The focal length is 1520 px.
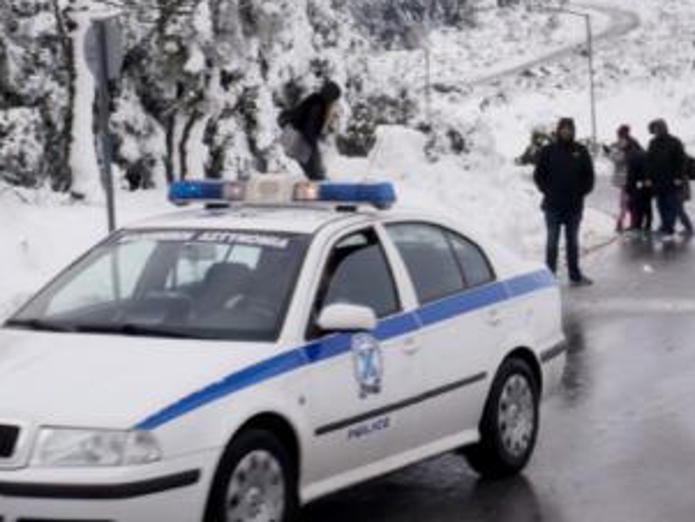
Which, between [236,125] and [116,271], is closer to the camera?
[116,271]

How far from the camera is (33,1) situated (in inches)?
1303

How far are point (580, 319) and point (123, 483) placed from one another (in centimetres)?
1016

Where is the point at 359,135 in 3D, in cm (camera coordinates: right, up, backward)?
(31, 348, -4218)

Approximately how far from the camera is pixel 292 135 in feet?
46.0

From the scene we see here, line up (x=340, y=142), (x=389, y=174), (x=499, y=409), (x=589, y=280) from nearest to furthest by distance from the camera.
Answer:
(x=499, y=409)
(x=589, y=280)
(x=389, y=174)
(x=340, y=142)

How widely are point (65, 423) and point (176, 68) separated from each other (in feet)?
81.1

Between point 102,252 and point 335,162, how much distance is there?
28.1 metres

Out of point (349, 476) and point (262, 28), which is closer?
point (349, 476)

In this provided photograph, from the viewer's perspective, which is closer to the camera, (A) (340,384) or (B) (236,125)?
(A) (340,384)

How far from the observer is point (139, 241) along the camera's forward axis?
7.74m

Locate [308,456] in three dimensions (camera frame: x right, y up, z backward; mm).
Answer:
(-177, -870, -6815)

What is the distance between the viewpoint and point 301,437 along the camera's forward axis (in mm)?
6747

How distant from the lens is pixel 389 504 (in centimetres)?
797

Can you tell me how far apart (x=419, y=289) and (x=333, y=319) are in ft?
4.12

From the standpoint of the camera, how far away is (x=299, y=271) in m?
7.22

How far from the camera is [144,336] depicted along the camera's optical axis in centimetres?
686

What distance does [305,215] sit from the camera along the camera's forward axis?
7903mm

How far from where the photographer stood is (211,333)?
6860mm

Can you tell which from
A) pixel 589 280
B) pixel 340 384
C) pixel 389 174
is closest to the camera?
pixel 340 384

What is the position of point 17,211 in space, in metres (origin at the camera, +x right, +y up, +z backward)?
(-4.97, 0.75, -22.52)

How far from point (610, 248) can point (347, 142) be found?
1835 centimetres

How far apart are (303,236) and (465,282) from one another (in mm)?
1305
